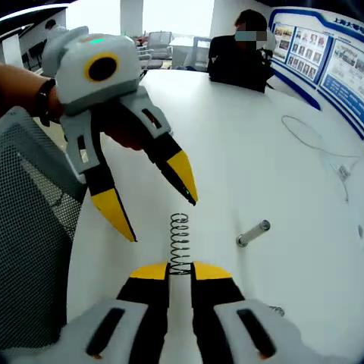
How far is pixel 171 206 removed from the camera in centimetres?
20.2

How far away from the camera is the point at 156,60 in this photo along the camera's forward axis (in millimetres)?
1874

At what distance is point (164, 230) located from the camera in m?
0.182

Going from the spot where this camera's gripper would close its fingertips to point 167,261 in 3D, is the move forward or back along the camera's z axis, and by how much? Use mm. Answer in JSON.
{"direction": "forward", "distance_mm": 38}

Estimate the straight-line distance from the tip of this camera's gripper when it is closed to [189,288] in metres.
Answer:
0.054

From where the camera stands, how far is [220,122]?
0.327 m

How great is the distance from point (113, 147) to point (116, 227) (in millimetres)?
183

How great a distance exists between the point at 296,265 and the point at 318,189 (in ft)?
0.608

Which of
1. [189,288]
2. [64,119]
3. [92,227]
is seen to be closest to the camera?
[64,119]

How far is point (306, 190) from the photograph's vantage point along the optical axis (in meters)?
0.240

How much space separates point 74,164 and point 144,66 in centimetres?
229.8

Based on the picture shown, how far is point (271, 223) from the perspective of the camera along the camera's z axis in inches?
7.76

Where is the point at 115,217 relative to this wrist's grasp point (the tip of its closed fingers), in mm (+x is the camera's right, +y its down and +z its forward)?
(-56, -38, -7)

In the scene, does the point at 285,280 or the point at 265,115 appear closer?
the point at 285,280

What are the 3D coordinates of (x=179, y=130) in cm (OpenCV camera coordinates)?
(-0.5, -9.8, 29.4)

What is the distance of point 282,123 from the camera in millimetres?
376

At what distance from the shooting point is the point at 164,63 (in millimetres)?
2863

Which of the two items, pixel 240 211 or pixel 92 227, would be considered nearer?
pixel 92 227

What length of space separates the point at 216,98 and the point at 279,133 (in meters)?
0.196

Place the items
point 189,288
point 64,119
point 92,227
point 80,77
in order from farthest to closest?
point 92,227 → point 189,288 → point 64,119 → point 80,77

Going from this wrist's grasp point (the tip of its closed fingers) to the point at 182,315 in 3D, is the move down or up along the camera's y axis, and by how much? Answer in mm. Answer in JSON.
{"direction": "down", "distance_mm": 76}

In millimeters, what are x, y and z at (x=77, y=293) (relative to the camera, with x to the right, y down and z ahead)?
(-122, 129, 122)

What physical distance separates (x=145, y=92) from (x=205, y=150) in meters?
0.155

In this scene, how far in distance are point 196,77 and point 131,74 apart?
0.518 metres

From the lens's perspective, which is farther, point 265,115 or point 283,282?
point 265,115

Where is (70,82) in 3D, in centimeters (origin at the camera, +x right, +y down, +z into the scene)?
(-7.8, -7.1, 7.6)

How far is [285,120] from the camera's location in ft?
1.290
